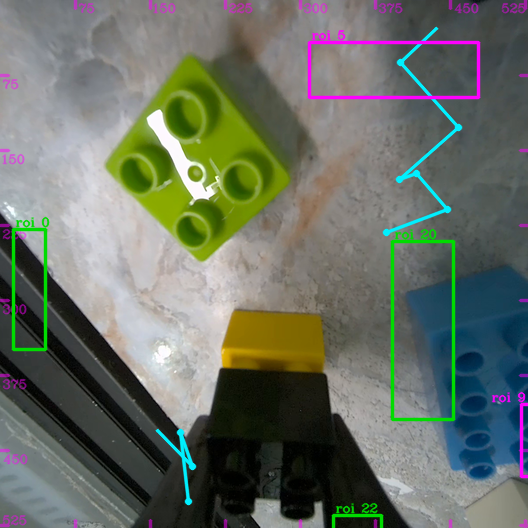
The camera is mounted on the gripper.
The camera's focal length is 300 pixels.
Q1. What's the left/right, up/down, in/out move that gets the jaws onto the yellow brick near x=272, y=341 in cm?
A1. 0.2 cm right, 2.5 cm up and 1.0 cm forward

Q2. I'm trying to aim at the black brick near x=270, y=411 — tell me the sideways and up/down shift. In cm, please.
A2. 0.1 cm right and 2.1 cm up

